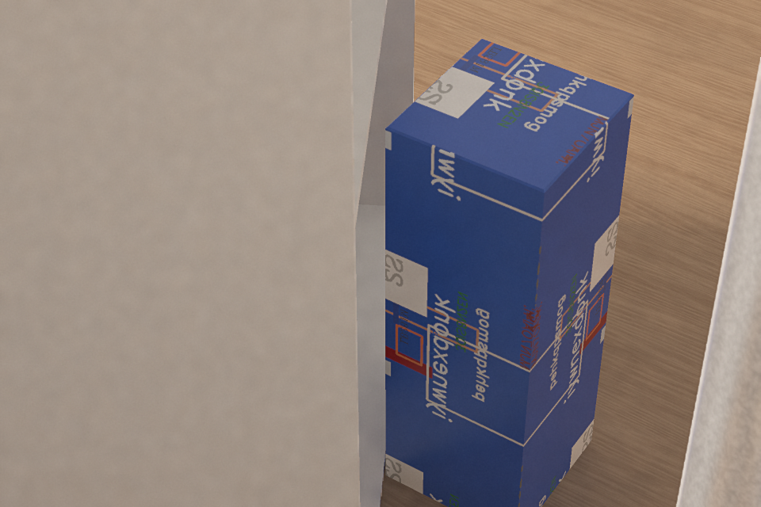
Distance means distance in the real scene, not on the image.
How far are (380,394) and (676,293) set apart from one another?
0.575ft

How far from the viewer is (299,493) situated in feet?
2.021

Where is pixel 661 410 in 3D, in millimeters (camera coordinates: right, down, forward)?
(139, 78, 821)

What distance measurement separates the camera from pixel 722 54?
3.428 feet

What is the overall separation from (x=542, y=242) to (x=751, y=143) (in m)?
0.308

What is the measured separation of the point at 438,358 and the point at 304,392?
145 millimetres

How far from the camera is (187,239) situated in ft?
1.756

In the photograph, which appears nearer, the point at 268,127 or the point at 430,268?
the point at 268,127

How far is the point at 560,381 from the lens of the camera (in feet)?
2.386

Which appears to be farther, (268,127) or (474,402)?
(474,402)

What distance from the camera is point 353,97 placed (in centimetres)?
58.3

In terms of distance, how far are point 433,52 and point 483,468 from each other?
0.377 meters

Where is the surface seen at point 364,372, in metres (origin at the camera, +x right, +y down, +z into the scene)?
(-0.008, 0.060, 0.833)

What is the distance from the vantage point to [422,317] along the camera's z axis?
70.5 centimetres

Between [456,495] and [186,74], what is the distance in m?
0.334

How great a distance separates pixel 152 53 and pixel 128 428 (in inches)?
6.61

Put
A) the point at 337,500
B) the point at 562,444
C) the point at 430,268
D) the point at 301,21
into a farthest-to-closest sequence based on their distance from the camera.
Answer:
the point at 562,444 → the point at 430,268 → the point at 337,500 → the point at 301,21

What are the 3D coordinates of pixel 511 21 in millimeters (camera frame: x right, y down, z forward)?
(85, -149, 1072)

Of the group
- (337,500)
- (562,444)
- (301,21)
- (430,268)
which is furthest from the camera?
(562,444)

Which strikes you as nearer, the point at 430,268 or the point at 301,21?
the point at 301,21

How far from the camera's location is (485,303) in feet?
2.219

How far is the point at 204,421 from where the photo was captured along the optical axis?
0.594 meters

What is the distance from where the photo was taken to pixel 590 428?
796 mm
